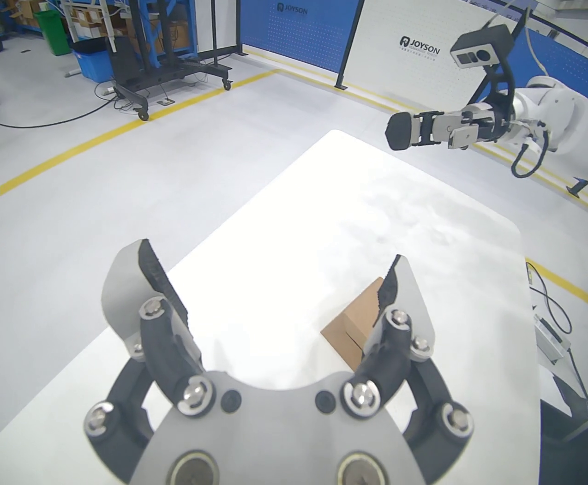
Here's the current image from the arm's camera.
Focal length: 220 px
farther of the carton at (x=351, y=328) and the surface at (x=173, y=23) ... surface at (x=173, y=23)
the surface at (x=50, y=386) distance from lens (centimetres) ... 20
distance between the surface at (x=330, y=242) and the carton at (x=351, y=328) (centimetres) ... 19
nearest pick (the surface at (x=330, y=242), the surface at (x=324, y=170)) ... surface at (x=330, y=242)
the surface at (x=66, y=272) depth (from camera) (centimetres) ... 84
the surface at (x=66, y=272) ↔ the surface at (x=123, y=408) distance (centimetres) ... 121
